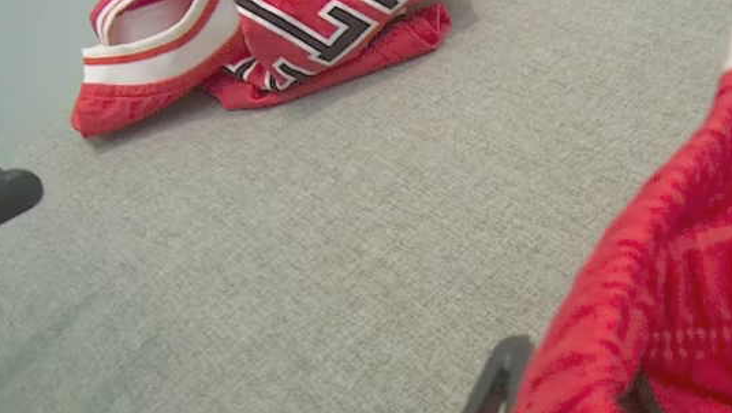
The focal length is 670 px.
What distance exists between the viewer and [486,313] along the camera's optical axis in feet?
0.613

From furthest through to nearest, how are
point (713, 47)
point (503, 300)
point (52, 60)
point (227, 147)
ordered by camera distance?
1. point (52, 60)
2. point (227, 147)
3. point (713, 47)
4. point (503, 300)

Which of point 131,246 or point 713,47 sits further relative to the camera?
point 131,246

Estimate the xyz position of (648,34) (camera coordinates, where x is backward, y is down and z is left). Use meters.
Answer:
(-0.272, -0.072, -0.116)

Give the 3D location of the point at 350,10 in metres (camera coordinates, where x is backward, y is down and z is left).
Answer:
(-0.299, -0.079, 0.004)

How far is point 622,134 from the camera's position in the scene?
22.5cm

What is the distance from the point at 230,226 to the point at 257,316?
0.177 feet

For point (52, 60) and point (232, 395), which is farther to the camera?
point (52, 60)

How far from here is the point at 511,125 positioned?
0.253m

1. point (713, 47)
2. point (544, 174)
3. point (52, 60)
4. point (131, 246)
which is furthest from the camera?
point (52, 60)

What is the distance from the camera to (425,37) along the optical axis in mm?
320

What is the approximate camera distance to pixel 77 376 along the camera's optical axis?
0.811ft

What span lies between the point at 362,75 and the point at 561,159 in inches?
4.96

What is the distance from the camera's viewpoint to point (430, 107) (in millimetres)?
282

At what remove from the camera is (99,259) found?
0.293 metres

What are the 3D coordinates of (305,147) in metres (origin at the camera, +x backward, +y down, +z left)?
(-0.293, -0.023, 0.023)

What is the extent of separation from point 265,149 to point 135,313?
0.087m

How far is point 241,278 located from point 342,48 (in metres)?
0.114

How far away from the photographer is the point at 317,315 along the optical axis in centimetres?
21.6

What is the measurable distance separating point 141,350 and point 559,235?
0.466 feet

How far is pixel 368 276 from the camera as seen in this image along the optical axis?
0.219m

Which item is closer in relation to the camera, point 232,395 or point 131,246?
point 232,395

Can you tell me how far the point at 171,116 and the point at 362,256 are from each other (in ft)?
0.569
